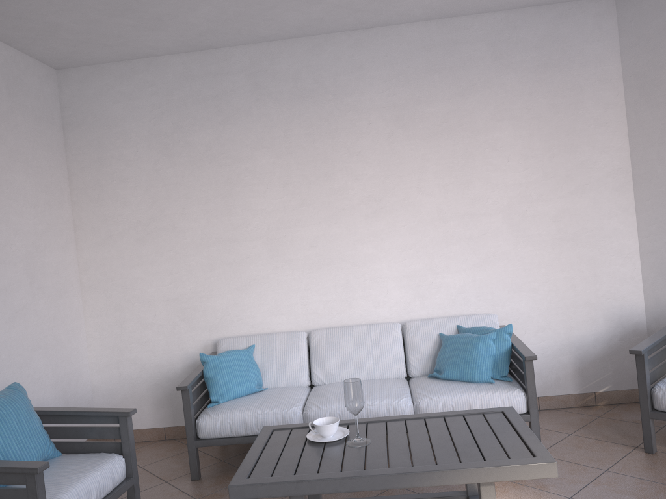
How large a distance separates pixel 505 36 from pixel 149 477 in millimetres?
3868

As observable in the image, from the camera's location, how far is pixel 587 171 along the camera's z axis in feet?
13.5

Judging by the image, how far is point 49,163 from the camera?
417 cm

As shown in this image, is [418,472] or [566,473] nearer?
[418,472]

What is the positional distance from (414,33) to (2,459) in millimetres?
3643

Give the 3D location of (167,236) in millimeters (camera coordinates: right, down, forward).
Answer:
(-1253, -96, 4366)

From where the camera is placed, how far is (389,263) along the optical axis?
4244mm

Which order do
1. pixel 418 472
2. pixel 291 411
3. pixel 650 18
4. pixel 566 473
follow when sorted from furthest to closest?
pixel 650 18, pixel 291 411, pixel 566 473, pixel 418 472

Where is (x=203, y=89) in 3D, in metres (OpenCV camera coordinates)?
(-0.97, -1.19, 4.32)

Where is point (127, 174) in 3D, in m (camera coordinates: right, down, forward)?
(-1.56, -0.57, 4.38)

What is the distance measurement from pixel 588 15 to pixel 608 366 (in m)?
2.51

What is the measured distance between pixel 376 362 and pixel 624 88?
8.58 feet

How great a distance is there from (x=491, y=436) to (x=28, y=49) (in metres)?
3.79

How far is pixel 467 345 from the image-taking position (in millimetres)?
3695

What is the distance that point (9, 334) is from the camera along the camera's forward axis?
11.6ft

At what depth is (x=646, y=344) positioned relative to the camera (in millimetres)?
3316

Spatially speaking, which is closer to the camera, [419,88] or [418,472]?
[418,472]

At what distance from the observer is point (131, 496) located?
307cm

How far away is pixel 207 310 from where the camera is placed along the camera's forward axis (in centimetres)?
435

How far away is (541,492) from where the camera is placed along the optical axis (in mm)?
2935

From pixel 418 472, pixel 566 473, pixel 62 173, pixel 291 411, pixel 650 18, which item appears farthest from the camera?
pixel 62 173

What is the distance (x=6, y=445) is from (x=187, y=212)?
6.83 feet
